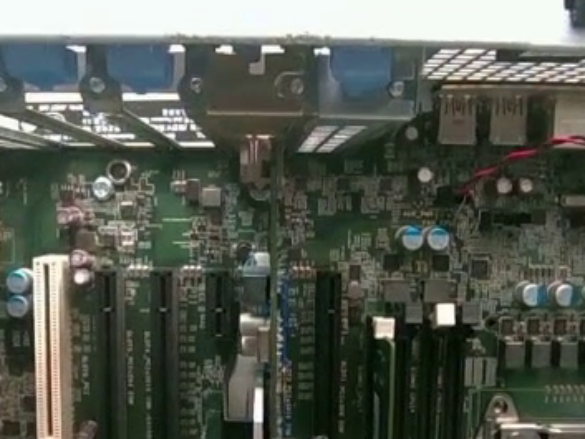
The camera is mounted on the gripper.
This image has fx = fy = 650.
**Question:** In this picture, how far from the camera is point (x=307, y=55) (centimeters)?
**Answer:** roughly 13.2cm

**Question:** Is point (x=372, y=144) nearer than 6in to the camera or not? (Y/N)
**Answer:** N

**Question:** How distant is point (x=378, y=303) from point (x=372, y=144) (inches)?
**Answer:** roughly 2.4in

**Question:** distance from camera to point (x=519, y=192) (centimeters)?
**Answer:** roughly 24.4cm

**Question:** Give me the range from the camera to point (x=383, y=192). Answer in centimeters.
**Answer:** roughly 24.7cm

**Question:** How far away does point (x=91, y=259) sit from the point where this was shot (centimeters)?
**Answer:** roughly 23.8cm

